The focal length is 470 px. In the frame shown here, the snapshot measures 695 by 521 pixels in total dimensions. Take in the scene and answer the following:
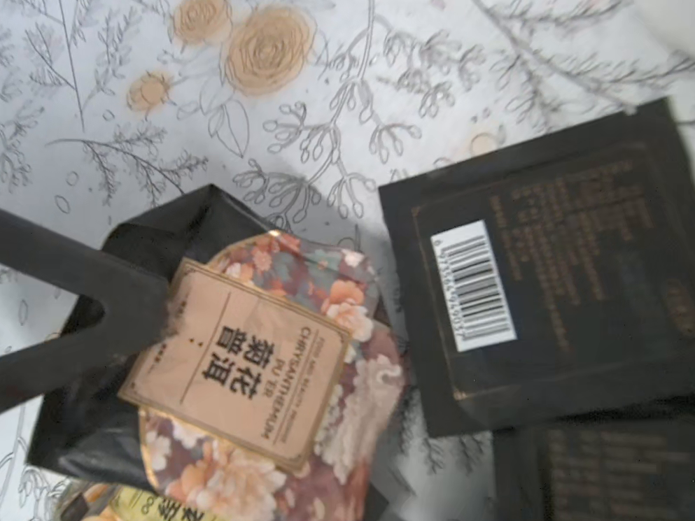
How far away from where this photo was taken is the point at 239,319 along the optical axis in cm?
12.4

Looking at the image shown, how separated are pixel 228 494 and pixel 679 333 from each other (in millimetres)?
121

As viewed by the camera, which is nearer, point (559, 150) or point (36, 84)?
point (559, 150)

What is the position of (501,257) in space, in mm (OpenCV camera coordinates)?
(45, 0, 142)

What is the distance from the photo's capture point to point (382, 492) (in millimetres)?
136

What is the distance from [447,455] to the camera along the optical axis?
134 millimetres

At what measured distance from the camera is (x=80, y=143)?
0.681 ft

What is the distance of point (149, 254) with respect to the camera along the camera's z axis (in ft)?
0.414

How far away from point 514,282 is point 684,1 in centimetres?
8.2

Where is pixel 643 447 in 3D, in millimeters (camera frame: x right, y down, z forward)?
(71, 42, 115)

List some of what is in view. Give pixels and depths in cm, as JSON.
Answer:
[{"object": "tan label", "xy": [239, 364], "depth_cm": 12.2}]

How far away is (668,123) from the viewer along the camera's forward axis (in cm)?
14.6

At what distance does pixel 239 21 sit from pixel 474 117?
11.0 cm

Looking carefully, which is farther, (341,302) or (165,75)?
(165,75)

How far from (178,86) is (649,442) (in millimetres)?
202

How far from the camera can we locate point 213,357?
121 millimetres

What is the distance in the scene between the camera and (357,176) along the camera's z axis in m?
0.169

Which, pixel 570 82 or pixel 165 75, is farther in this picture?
pixel 165 75
